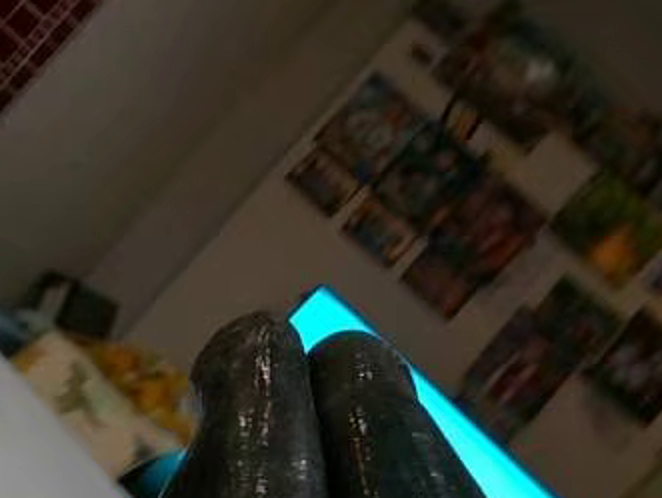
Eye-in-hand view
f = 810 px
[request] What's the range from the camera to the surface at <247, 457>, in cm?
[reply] 6.5 cm
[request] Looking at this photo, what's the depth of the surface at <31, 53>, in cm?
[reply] 119.7 cm
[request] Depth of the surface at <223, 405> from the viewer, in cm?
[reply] 7.3 cm
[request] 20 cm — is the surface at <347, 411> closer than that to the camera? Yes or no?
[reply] yes
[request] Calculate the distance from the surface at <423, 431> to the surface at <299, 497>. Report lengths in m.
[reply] 0.016 m
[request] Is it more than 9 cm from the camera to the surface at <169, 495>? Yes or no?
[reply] no
